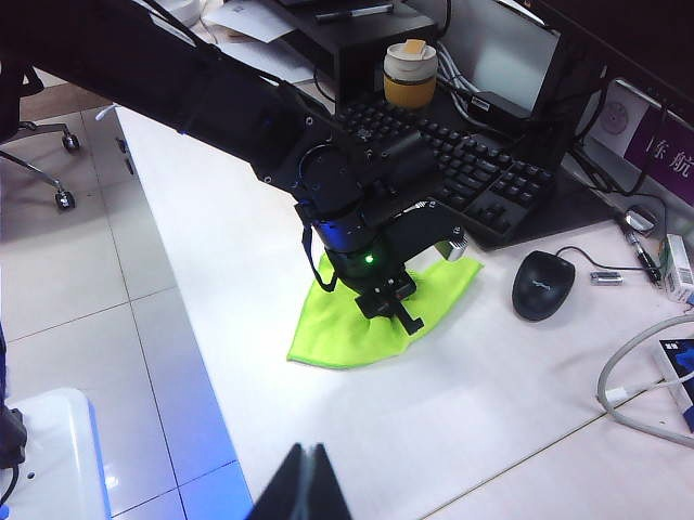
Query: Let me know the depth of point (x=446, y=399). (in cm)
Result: 50.3 cm.
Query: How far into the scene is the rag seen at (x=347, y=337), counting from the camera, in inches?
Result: 21.2 in.
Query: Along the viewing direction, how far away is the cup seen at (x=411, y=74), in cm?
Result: 76.6 cm.
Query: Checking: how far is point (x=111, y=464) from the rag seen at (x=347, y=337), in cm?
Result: 99.6 cm.
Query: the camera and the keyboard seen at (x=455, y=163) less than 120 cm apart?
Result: Yes.
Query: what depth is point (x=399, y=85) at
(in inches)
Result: 30.8 in.
